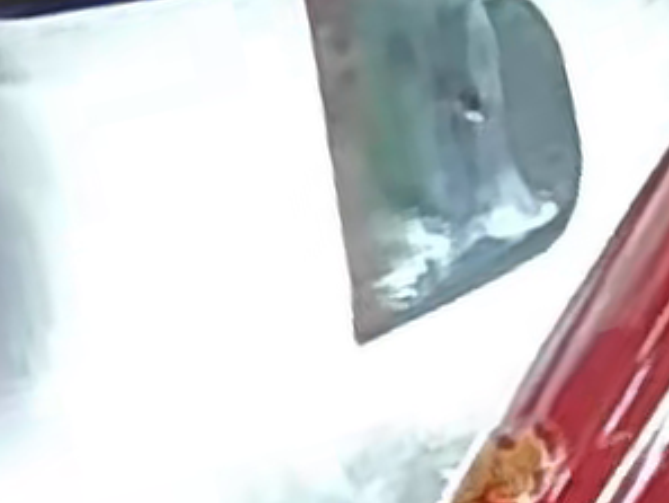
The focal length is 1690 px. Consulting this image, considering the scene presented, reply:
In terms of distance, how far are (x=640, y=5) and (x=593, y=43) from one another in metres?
0.01

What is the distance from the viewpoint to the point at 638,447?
212mm

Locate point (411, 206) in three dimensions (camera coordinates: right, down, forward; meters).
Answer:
(0.017, -0.010, 0.379)

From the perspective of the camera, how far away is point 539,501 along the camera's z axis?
0.21 metres

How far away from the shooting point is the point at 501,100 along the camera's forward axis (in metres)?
0.38

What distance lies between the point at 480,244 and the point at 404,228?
0.02 m

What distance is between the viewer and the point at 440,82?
38.7cm

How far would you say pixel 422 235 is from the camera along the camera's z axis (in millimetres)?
375

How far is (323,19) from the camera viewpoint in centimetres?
40.0

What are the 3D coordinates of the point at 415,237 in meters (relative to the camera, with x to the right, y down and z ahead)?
(0.018, -0.003, 0.376)

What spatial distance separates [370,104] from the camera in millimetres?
389

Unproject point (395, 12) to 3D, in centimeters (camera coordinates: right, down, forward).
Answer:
(1.4, -5.6, 39.4)

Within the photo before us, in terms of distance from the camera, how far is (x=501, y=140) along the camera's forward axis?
0.38 m

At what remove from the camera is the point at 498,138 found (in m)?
0.38
